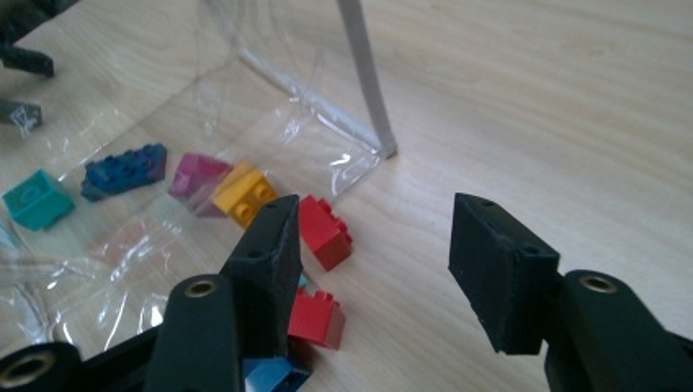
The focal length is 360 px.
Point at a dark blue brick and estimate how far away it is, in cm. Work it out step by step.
Position in the image: (123, 170)
Opposite edges: (81, 185), (165, 158)
Apparent span = sqrt((165 - 81)^2 + (185 - 158)^2) = 88 px
Actual span ≈ 6.5 cm
Distance from the camera = focal length * actual span / apparent span = 360 * 6.5 / 88 = 26.6 cm
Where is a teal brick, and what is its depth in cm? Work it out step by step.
Position in the image: (38, 198)
Opposite edges: (23, 182), (53, 223)
Apparent span = sqrt((53 - 23)^2 + (223 - 182)^2) = 51 px
Actual span ≈ 3.8 cm
Distance from the camera = focal length * actual span / apparent span = 360 * 3.8 / 51 = 26.8 cm
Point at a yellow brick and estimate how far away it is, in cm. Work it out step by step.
Position in the image: (244, 195)
Opposite edges: (223, 213), (262, 175)
Apparent span = sqrt((262 - 223)^2 + (213 - 175)^2) = 54 px
Actual span ≈ 3.1 cm
Distance from the camera = focal length * actual span / apparent span = 360 * 3.1 / 54 = 20.7 cm
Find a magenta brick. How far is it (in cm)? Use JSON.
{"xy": [196, 177], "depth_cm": 22.2}
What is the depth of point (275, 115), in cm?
28.3
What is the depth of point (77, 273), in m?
0.244
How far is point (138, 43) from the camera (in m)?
0.380
